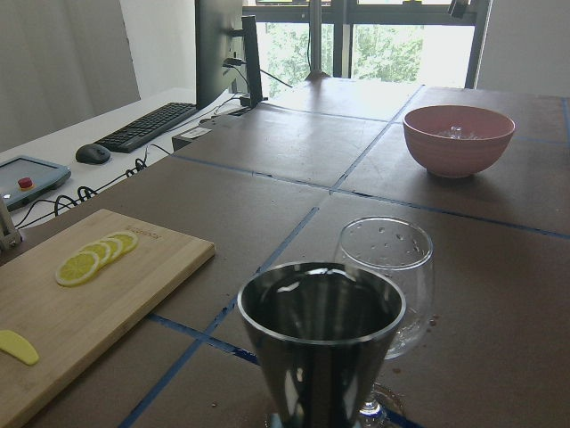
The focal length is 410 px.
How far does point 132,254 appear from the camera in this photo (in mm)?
586

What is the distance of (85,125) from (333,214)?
45.30 inches

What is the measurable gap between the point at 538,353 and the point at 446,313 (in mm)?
99

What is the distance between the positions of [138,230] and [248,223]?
17.2 cm

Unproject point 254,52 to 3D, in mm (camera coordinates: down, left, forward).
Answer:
(-516, 98, 1302)

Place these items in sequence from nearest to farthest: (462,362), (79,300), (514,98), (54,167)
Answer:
(462,362) < (79,300) < (54,167) < (514,98)

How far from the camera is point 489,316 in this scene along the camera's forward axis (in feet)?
1.587

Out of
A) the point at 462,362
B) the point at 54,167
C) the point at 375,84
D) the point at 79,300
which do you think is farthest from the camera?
the point at 375,84

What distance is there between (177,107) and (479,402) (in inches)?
55.58

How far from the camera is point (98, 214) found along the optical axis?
0.687 meters

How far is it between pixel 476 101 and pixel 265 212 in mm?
830

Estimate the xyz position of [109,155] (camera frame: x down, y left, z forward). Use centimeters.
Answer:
(-17.4, 50.6, 118.9)

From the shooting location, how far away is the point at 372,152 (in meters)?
0.903

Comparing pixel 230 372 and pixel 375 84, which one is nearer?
pixel 230 372

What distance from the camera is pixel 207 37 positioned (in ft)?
3.624

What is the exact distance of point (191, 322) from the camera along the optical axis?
494 millimetres

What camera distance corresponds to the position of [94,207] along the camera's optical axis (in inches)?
29.11

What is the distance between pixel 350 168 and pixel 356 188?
3.36 inches

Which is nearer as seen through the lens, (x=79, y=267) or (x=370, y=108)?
(x=79, y=267)

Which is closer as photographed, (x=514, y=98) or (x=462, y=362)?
(x=462, y=362)

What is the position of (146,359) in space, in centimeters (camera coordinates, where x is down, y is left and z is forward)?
(15.5, 15.1, 44.9)

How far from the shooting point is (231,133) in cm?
104.3

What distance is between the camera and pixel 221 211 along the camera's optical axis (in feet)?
2.337
